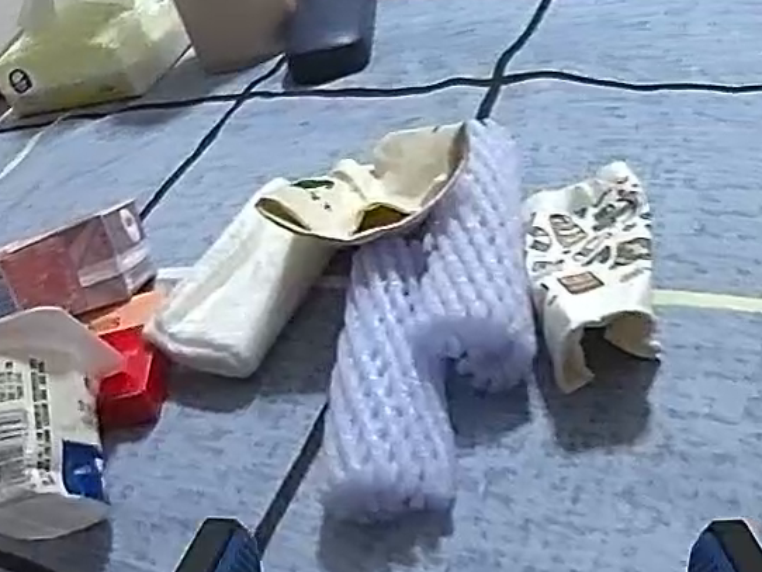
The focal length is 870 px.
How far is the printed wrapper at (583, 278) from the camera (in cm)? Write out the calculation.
Real span ≈ 4.1 cm
Edge pixels: (528, 288), (652, 267)
Span in the image = √((652 − 528)² + (288 − 267)²) = 126 px
Distance from the camera = focal length × real span ÷ span in the image = 870 × 4.1 ÷ 126 = 28.3 cm
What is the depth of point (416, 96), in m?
0.454
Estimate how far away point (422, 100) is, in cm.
45.0
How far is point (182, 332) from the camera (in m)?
0.315
